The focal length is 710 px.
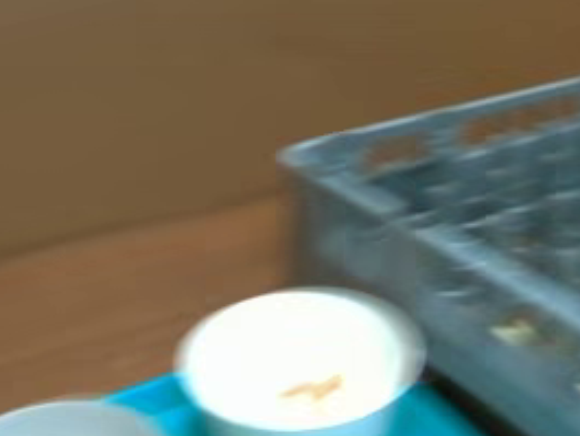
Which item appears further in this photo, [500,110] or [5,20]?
[500,110]

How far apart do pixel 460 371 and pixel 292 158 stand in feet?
0.636

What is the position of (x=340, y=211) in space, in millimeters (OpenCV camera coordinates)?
(33, -5, 473)

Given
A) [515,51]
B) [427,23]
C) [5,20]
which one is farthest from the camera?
[515,51]

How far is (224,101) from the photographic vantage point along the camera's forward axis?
0.647 m

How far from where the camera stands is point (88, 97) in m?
0.592

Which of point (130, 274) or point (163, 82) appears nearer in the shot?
point (130, 274)

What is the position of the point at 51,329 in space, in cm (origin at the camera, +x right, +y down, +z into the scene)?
(-16.9, 7.8, 50.4)

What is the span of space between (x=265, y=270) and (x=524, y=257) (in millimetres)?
197

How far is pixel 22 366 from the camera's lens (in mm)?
465

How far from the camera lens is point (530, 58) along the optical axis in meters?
0.780

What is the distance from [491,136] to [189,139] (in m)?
0.270

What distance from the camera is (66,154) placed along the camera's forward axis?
602mm

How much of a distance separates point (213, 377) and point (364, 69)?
397 millimetres

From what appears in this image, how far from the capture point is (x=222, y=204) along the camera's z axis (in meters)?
0.684

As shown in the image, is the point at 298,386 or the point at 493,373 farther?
the point at 298,386

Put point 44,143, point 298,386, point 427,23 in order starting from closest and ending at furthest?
point 298,386, point 44,143, point 427,23

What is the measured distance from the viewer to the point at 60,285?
55.8 centimetres

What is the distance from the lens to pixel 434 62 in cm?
72.8

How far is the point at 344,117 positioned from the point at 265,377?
1.150 feet

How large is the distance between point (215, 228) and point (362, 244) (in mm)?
213

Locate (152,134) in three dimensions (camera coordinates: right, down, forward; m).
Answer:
(-0.123, -0.074, 0.629)

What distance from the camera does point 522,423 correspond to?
35.7 centimetres
